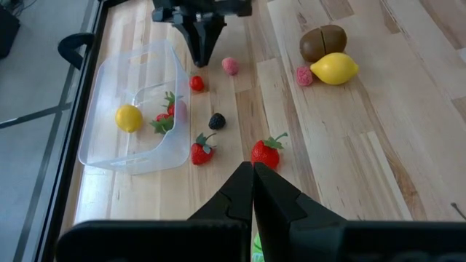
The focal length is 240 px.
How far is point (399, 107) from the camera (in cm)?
29.5
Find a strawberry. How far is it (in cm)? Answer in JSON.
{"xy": [264, 155], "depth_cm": 29.4}
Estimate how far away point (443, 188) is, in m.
0.247
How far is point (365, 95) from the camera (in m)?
0.315
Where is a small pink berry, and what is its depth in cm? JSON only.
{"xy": [303, 71], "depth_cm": 34.1}
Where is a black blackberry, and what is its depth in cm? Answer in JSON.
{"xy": [217, 122], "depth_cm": 35.0}
